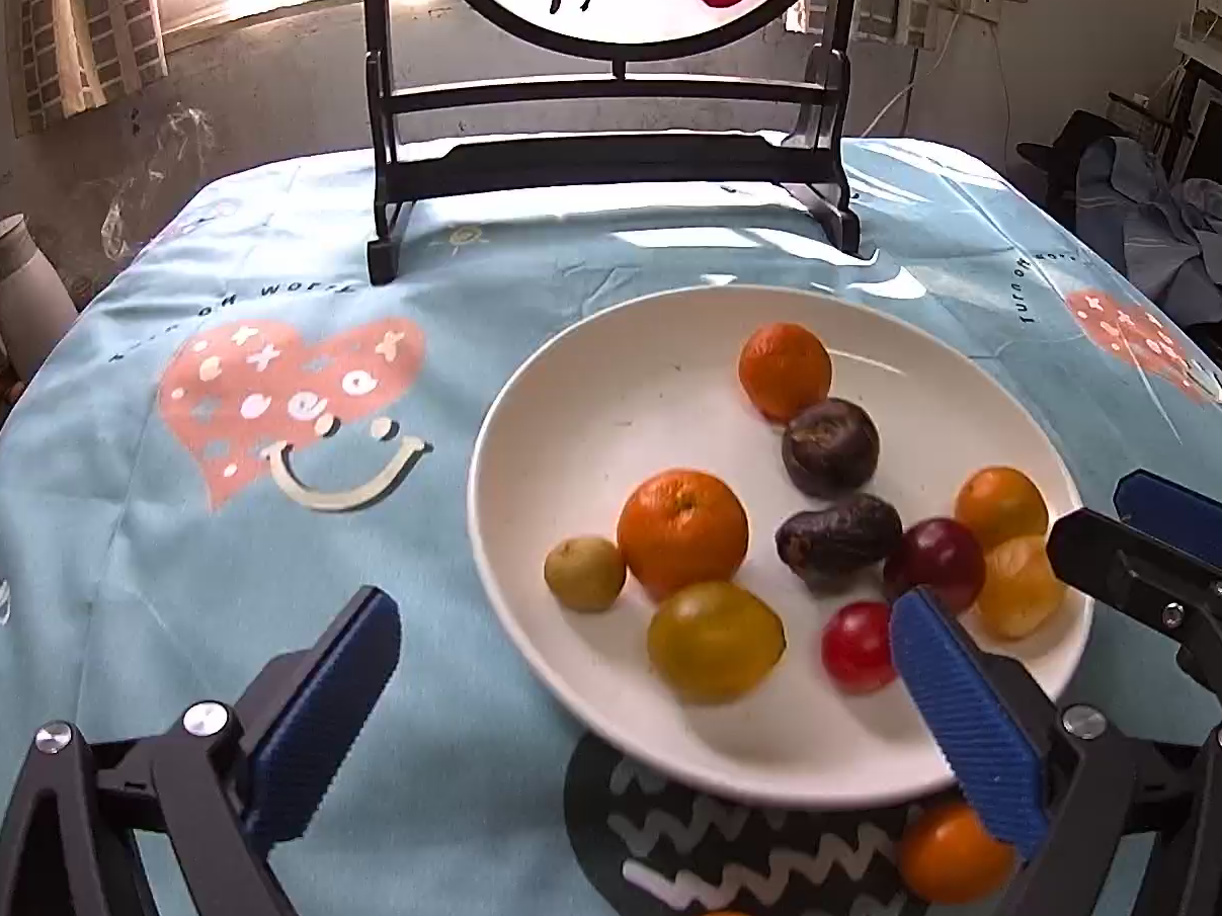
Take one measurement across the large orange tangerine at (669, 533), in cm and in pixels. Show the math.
Real size ≈ 4.4 cm
Endpoints: (618, 549), (744, 510)
Apparent size = √((744 - 618)² + (549 - 510)²) = 132 px
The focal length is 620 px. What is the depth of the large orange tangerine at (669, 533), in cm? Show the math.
Depth = focal length · real size / apparent size = 620 · 4.4 / 132 = 20.7 cm
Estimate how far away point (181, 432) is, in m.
0.25
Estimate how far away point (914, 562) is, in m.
0.20
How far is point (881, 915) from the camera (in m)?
0.14
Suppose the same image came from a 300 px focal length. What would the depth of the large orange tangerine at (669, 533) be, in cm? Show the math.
Depth = focal length · real size / apparent size = 300 · 4.4 / 132 = 10.0 cm
